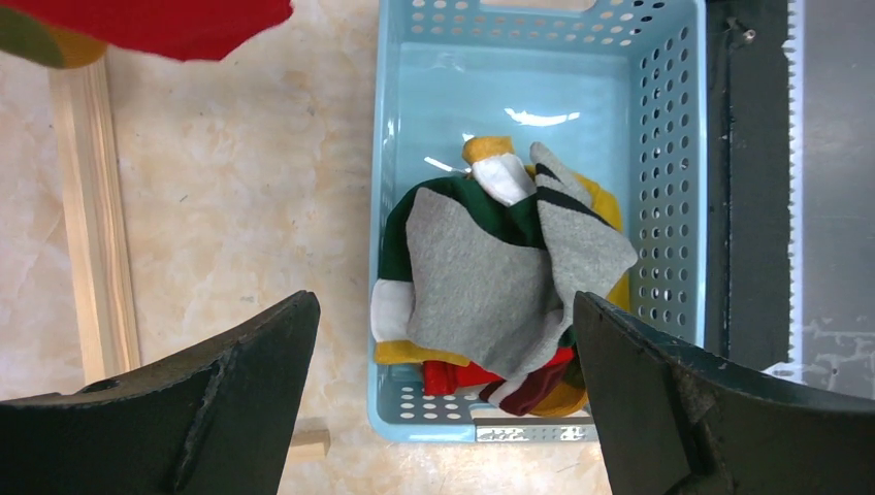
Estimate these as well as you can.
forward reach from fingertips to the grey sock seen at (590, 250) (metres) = 0.092
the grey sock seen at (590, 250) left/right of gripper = right
